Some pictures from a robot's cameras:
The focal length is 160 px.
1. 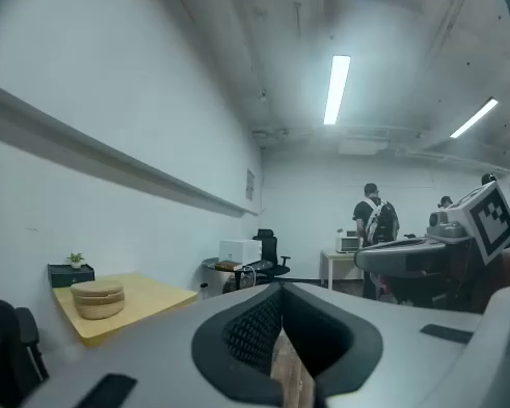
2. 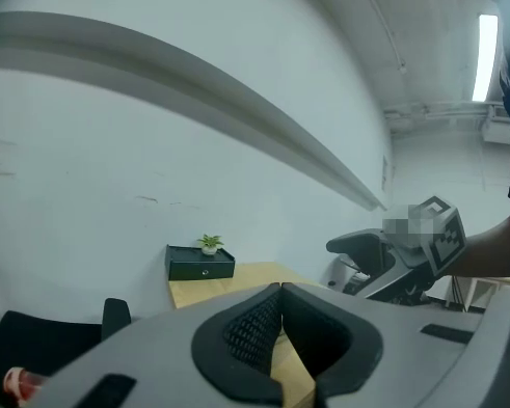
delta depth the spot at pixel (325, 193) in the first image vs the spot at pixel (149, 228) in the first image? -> 213 cm.
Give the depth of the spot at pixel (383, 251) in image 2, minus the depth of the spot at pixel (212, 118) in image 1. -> -156 cm.
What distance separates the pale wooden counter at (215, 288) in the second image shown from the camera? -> 49 cm.
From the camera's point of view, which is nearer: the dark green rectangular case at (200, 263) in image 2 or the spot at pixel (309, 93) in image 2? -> The dark green rectangular case at (200, 263) in image 2.
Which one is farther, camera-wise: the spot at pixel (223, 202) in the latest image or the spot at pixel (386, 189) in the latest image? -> The spot at pixel (386, 189) in the latest image.
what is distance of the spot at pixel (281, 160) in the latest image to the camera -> 90 cm.
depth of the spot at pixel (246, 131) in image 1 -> 283 cm.
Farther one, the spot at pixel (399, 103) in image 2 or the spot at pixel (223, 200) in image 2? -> The spot at pixel (399, 103) in image 2.
